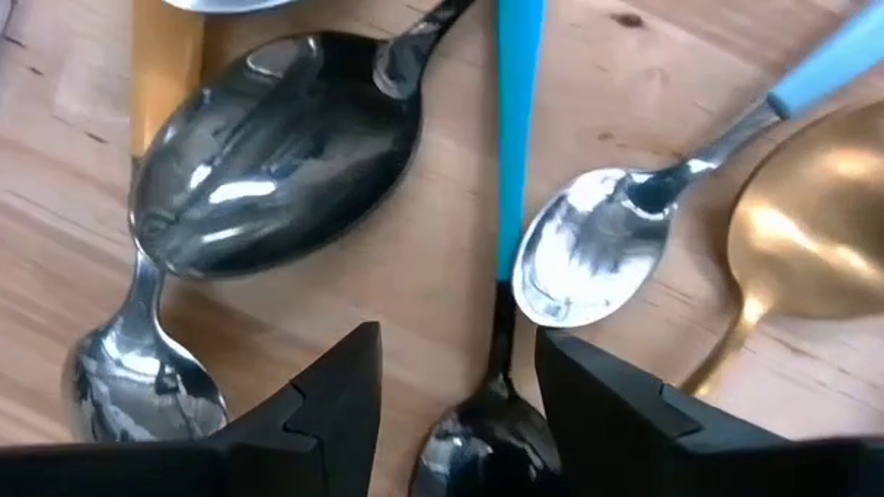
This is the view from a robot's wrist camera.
Putting the blue handle at (511,217) into the spot the gold spoon at (811,231) currently occupies means moving it which way in the image, right or left?
right
If the arm jogs its gripper a bit to the right in the camera image, does that move it away from or toward the gold spoon at (811,231)?
toward
Measured horizontally, which side edge of the photo is a longer distance from the light-blue handle at (832,67): left or right?
left
To slide the blue handle at (511,217) until it touches the light-blue handle at (832,67), which way, right or left, must the blue handle at (511,217) be pushed as seen in the image?
right
Suppose the wrist-camera picture is spun 180 degrees. Of the gold spoon at (811,231) or the light-blue handle at (832,67), which ends up closer to the image's top?
the gold spoon
